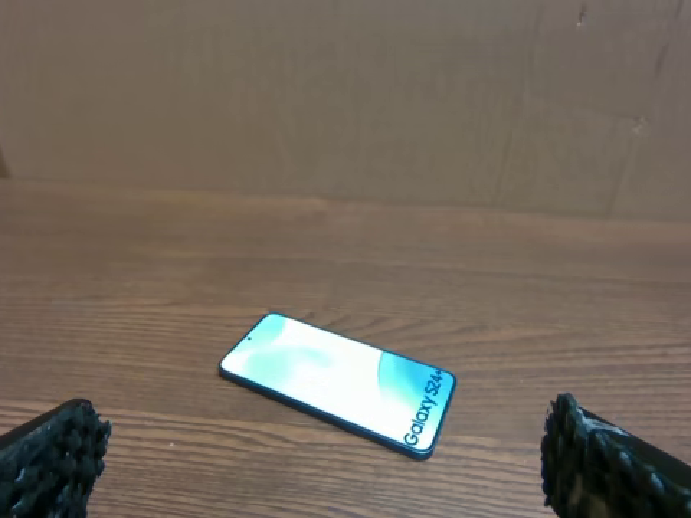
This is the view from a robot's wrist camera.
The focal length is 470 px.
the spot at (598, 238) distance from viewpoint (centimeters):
55
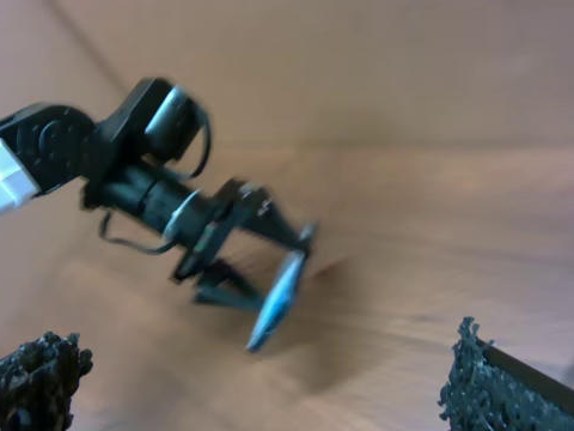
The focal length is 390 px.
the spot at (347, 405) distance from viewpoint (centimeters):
40
